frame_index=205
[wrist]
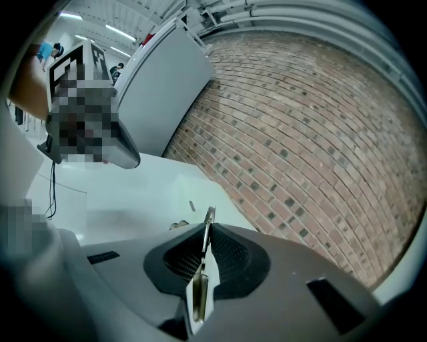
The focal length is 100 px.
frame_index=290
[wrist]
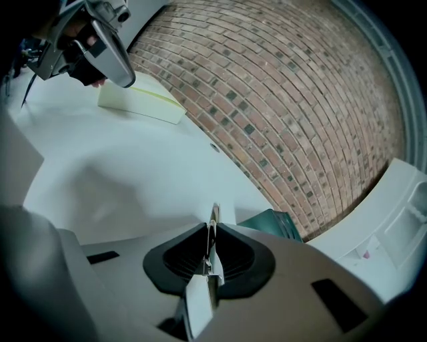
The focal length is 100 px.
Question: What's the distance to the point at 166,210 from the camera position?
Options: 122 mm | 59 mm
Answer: 122 mm

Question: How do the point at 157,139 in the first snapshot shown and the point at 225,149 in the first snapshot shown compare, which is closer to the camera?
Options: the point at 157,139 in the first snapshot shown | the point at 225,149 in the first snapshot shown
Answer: the point at 225,149 in the first snapshot shown

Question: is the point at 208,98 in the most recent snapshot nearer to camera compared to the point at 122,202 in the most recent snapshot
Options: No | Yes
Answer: No

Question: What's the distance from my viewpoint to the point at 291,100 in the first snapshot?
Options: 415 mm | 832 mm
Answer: 415 mm

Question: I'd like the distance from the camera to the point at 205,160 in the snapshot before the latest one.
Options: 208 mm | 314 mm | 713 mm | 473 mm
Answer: 713 mm

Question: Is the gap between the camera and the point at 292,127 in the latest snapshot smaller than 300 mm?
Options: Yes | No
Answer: No

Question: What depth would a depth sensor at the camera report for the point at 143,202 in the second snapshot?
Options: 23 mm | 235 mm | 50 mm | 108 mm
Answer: 108 mm

